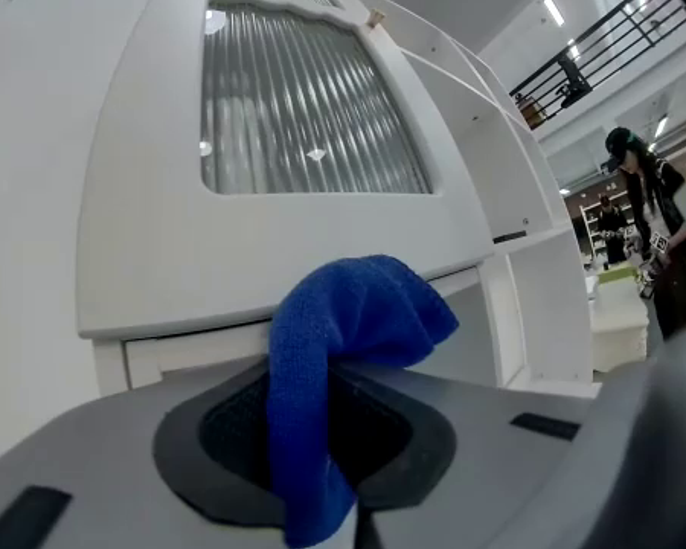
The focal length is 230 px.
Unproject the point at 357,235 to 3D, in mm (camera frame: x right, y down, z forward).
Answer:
(8, -21, 128)

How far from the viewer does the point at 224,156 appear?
10.6 centimetres

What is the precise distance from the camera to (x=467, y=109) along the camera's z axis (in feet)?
1.416

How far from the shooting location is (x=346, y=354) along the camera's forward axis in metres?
0.109

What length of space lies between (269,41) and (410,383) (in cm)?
27.0

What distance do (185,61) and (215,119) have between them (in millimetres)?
53

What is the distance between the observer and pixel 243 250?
3.75 inches

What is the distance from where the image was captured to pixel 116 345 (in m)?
0.071

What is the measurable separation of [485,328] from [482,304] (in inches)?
0.97

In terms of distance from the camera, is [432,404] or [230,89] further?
[230,89]

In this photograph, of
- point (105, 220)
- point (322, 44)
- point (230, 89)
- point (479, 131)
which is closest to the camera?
point (105, 220)

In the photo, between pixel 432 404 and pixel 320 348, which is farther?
pixel 320 348

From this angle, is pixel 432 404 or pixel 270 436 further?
pixel 270 436

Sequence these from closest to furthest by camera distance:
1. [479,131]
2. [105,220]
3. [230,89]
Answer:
[105,220] < [230,89] < [479,131]

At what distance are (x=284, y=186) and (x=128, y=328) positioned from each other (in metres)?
0.107

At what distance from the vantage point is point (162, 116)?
3.16 inches

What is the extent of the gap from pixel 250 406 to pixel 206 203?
0.088 metres

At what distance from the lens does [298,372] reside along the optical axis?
0.088 metres

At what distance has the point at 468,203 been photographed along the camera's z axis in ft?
0.640

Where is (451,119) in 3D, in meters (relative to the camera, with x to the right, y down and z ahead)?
(0.274, -0.355, 0.462)

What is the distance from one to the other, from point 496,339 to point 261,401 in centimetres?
22.3

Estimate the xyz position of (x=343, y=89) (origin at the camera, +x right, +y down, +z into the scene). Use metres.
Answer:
(0.007, -0.161, 0.165)

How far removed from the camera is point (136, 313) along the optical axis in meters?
0.068
